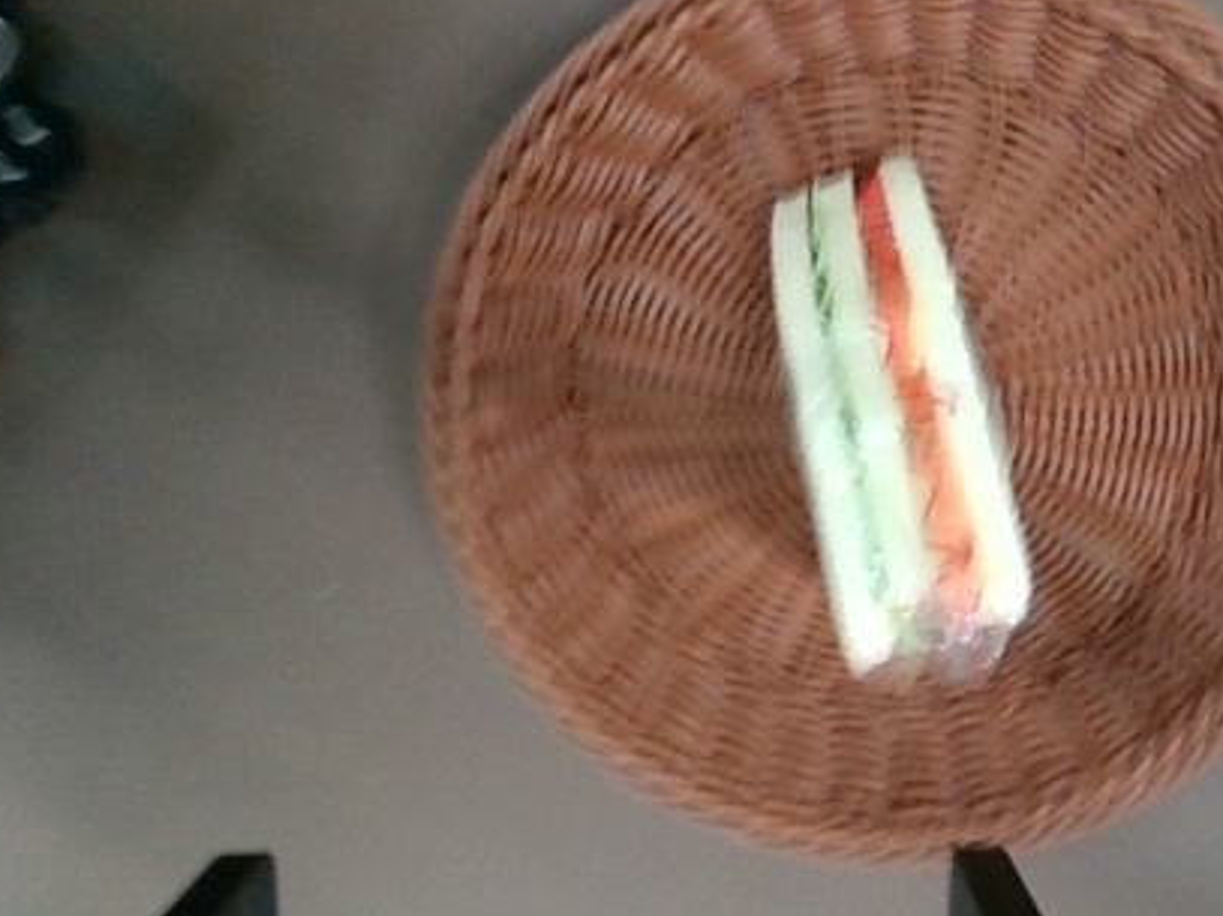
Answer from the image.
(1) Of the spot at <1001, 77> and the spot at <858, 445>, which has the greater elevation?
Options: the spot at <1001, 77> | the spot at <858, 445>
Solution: the spot at <858, 445>
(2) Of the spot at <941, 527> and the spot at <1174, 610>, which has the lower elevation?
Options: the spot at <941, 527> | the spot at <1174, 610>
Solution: the spot at <1174, 610>
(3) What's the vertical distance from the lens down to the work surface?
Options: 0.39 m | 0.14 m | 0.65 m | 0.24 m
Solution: 0.39 m
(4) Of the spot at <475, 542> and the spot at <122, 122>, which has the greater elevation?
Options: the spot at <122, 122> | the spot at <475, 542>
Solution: the spot at <475, 542>
